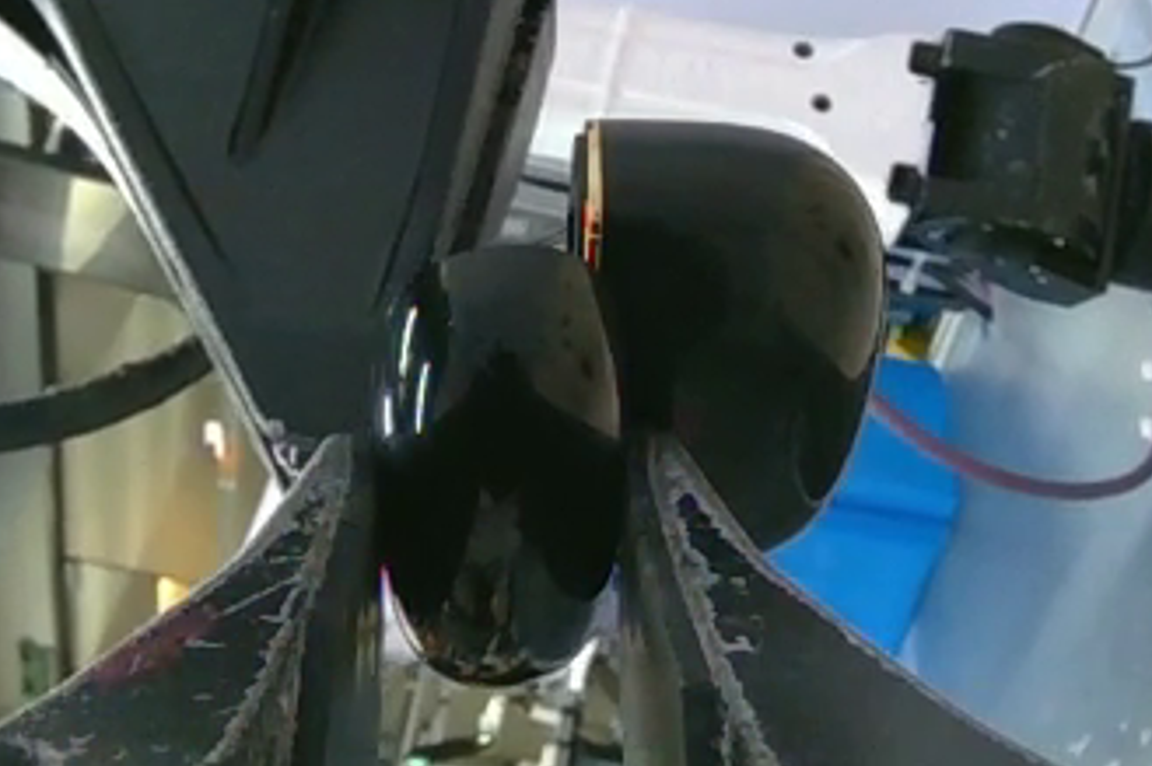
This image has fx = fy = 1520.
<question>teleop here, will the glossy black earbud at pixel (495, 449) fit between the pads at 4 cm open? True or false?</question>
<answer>True.</answer>
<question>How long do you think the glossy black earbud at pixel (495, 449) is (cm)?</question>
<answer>3.8 cm.</answer>
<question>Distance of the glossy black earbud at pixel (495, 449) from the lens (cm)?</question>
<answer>12.3 cm.</answer>
